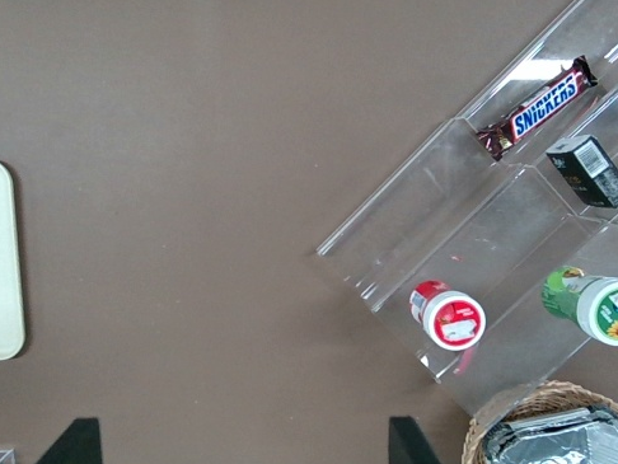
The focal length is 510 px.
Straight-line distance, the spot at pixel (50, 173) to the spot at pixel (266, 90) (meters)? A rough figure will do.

0.28 metres

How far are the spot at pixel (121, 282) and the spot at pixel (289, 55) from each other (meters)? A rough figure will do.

0.34 metres

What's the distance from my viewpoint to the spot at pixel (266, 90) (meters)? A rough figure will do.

0.60 metres

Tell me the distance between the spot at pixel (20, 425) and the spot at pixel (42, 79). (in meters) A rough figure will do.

0.44 metres

